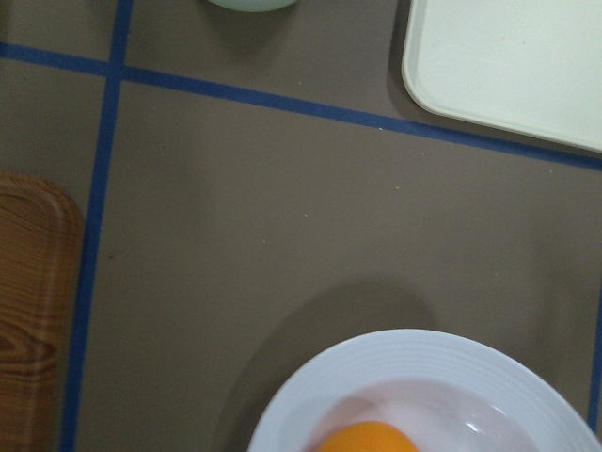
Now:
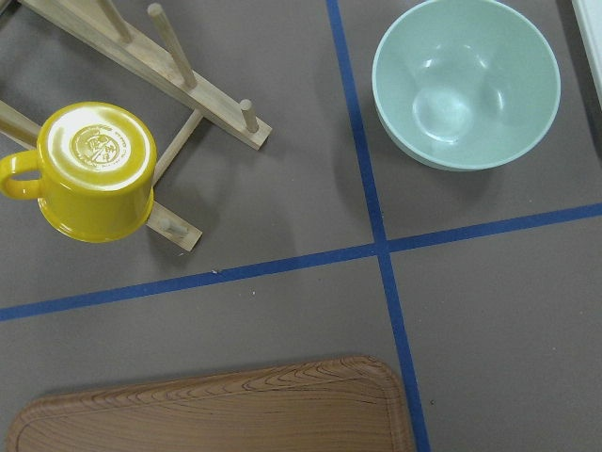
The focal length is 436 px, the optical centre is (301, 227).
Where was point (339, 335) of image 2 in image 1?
[26, 150]
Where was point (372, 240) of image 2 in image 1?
[106, 58]
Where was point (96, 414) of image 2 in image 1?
out of view
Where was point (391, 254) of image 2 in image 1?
[123, 82]
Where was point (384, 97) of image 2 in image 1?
out of view
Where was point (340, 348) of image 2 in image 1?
[22, 164]
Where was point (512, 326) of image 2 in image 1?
[228, 204]
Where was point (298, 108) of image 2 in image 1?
out of view
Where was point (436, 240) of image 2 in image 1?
[181, 86]
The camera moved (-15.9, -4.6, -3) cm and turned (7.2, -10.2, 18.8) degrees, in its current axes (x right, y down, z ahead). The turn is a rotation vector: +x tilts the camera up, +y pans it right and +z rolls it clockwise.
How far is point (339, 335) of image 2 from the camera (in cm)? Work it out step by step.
Same point in image 1: (26, 150)
Lens distortion: small
Without the rotation = (26, 150) rotated by (-7.2, 10.2, -18.8) degrees = (123, 281)
Disparity in x = 123 - 339 = -216 px
Pixels from centre = 123 - 301 = -178 px
Depth = (focal length · move right - pixels from centre · move ahead) / disparity = (436 · (-15.9) - (-178) · (-3)) / (-216) = (-6932.4 - 534) / (-216) = -7466.4 / (-216) = 34.6 cm
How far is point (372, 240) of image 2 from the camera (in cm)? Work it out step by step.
Same point in image 1: (106, 58)
Lens distortion: small
Without the rotation = (106, 58) rotated by (-7.2, 10.2, -18.8) degrees = (166, 179)
Disparity in x = 166 - 372 = -206 px
Pixels from centre = 166 - 301 = -135 px
Depth = (focal length · move right - pixels from centre · move ahead) / disparity = (436 · (-15.9) - (-135) · (-3)) / (-206) = (-6932.4 - 405) / (-206) = -7337.4 / (-206) = 35.6 cm
